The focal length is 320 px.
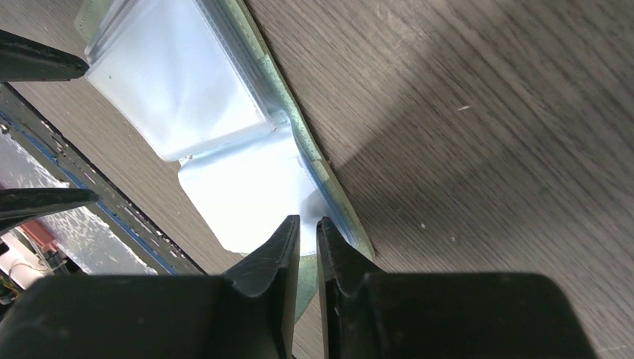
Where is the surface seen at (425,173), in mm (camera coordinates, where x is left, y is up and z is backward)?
(-39, 4, -112)

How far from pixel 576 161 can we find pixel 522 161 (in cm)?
1.2

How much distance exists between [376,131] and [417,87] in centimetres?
2.2

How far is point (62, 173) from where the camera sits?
1.117ft

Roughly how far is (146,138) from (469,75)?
0.513 feet

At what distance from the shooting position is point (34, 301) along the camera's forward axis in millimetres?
32

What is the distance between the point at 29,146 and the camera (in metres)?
0.350

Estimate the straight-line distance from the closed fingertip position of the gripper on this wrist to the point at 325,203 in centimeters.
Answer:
1.6

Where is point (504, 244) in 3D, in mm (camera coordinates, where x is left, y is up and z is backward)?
(-67, -21, -112)

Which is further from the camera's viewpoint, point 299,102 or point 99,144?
point 99,144

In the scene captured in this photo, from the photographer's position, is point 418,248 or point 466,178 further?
point 418,248

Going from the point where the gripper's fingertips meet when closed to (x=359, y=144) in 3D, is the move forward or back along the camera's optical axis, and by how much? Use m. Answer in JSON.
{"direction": "back", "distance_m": 0.030}

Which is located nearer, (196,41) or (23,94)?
(196,41)

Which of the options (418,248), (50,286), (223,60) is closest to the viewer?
(50,286)

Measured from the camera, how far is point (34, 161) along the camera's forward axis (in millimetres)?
375

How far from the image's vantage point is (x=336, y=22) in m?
0.098

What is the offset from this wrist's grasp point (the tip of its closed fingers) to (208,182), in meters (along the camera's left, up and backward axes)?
(0.051, 0.019, -0.019)

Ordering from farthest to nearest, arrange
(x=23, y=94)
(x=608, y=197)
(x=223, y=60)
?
(x=23, y=94) > (x=223, y=60) > (x=608, y=197)

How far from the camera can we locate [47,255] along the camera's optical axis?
752 millimetres

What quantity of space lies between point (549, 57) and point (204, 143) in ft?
0.428

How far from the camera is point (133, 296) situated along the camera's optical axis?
33 mm

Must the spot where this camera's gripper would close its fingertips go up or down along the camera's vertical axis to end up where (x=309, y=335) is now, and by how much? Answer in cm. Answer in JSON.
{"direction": "down", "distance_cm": 10.2}

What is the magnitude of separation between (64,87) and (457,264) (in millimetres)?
270

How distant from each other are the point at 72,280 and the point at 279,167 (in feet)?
0.350

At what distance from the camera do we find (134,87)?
14.8 cm

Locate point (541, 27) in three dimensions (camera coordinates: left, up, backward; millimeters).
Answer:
(-52, 36, -73)

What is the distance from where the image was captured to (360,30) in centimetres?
9.5
